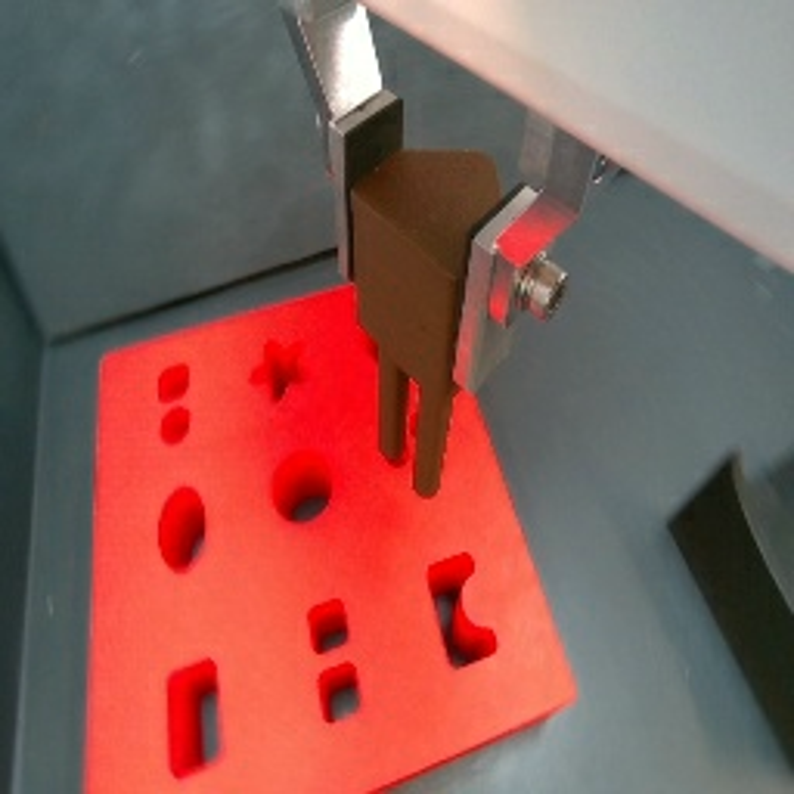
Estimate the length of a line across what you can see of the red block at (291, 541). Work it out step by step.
Real size ≈ 23.9 cm
Endpoints: (94, 541), (522, 541)
Apparent size = 522 - 94 = 428 px
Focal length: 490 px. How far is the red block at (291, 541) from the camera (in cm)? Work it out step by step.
Distance = focal length * real size / apparent size = 490 * 23.9 / 428 = 27.4 cm
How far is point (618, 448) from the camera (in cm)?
34.8
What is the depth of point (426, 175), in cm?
13.6
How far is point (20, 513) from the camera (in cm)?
31.9
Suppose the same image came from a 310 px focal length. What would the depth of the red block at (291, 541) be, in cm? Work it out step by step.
Distance = focal length * real size / apparent size = 310 * 23.9 / 428 = 17.3 cm
